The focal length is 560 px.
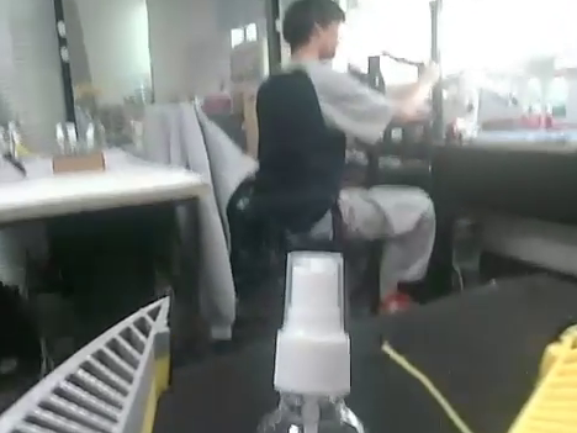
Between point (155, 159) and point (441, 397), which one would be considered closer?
point (441, 397)

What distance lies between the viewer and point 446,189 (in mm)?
2123

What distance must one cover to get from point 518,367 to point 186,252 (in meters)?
1.158

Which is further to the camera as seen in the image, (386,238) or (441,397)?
(386,238)

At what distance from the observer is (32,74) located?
2.064 m

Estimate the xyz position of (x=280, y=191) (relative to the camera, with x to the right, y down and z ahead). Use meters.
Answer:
(-0.022, -0.068, 1.553)

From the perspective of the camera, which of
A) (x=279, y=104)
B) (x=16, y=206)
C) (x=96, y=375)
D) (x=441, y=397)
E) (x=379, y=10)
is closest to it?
(x=96, y=375)

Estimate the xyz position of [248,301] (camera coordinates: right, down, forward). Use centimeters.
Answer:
(-11.6, 24.5, 161.3)

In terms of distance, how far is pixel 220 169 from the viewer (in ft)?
5.053

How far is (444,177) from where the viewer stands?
2.131 metres

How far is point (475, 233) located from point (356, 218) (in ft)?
1.793

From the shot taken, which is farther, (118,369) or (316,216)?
(316,216)

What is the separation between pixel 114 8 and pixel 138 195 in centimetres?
132.9

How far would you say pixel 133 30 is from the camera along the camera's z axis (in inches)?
89.72

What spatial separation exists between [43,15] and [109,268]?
1173 mm

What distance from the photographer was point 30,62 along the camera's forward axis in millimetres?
2055

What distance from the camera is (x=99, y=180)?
4.463 ft

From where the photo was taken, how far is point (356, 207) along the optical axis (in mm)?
1769

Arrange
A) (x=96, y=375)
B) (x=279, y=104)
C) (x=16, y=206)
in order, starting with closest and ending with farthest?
(x=96, y=375), (x=16, y=206), (x=279, y=104)

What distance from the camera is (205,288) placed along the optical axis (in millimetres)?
1474

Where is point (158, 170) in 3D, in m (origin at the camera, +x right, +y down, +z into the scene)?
(-0.355, -0.125, 1.503)

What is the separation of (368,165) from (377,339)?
1.620m

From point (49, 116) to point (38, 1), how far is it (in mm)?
431
